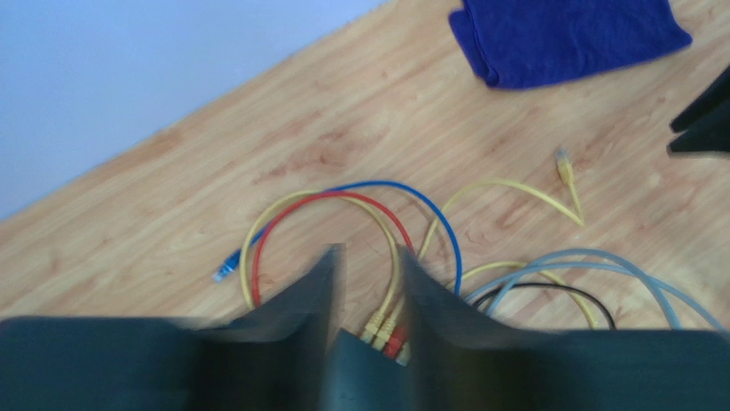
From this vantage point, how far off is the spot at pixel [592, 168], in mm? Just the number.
459
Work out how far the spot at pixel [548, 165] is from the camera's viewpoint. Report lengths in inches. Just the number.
18.1
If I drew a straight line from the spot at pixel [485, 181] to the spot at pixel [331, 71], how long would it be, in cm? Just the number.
25.0
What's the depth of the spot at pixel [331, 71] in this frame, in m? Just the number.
0.499
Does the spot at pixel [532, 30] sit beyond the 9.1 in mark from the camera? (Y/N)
Y
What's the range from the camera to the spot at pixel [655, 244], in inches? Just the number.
17.0
